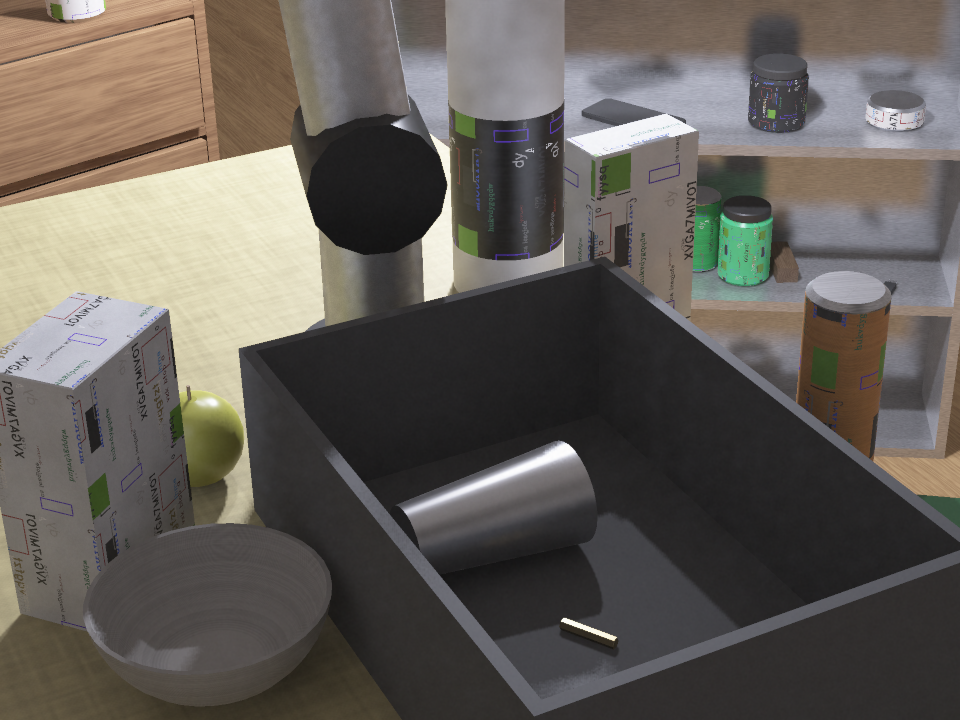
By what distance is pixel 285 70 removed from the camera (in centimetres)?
433.1

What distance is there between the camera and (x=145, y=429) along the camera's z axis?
1017mm

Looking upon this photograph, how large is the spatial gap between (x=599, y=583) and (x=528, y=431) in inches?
6.84

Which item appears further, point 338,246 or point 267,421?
point 338,246

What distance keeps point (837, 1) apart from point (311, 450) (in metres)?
1.818

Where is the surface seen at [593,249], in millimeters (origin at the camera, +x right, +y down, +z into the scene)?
(78, -76, 1213)

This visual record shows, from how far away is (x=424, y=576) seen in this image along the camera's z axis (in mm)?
871

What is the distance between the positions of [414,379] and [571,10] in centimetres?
160.7

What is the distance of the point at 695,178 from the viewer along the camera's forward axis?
123.3 centimetres

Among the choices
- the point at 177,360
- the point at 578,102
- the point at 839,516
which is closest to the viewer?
the point at 839,516

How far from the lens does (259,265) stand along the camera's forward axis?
1.442m

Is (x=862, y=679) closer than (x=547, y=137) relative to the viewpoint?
Yes

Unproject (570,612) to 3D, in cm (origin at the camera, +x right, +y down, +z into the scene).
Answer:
(5.3, 14.8, 103.2)

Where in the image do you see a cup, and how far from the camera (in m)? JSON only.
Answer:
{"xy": [504, 511], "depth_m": 1.036}

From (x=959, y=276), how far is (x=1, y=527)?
181.2 centimetres

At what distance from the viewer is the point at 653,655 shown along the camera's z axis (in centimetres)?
99.6

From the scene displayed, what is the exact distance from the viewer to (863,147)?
8.271 feet

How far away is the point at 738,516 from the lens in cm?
108.2
